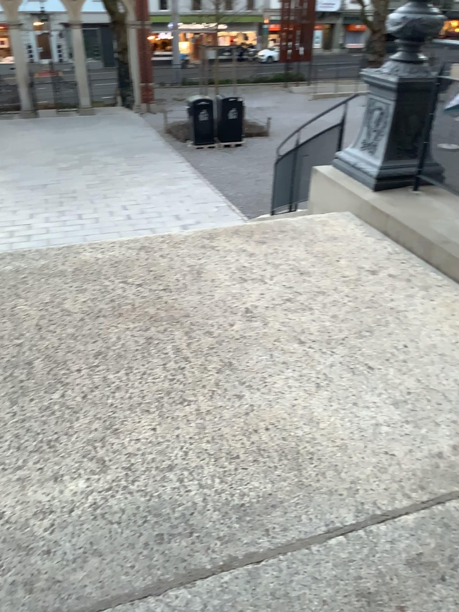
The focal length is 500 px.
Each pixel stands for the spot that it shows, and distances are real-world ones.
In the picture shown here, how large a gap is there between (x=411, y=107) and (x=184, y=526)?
324 centimetres

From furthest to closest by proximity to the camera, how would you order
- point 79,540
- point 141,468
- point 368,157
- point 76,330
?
1. point 368,157
2. point 76,330
3. point 141,468
4. point 79,540

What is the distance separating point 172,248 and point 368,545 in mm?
2231

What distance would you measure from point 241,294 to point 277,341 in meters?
0.48

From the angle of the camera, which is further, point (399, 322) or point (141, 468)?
point (399, 322)

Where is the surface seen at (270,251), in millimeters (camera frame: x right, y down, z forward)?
(271, -314, 3279)

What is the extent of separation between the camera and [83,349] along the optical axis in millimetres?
2326

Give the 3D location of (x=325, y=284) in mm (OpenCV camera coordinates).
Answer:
(555, -85, 2896)

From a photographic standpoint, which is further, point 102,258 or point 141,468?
point 102,258

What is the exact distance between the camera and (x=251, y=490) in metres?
1.66

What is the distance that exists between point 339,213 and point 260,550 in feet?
9.62

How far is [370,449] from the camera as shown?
1816mm

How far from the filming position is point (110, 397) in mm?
2045

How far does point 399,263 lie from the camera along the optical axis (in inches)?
124

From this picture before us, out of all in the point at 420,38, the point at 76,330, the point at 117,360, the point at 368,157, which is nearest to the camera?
the point at 117,360

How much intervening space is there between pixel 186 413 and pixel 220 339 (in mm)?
522

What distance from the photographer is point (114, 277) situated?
2.95m

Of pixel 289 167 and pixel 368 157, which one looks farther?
pixel 289 167

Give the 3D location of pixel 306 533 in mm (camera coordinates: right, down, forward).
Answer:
(234, 706, 1524)

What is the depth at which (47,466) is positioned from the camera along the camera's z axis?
1.74 meters

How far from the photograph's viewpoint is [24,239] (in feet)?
11.4

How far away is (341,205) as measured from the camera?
3.93m

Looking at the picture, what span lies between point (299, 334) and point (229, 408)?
62 cm
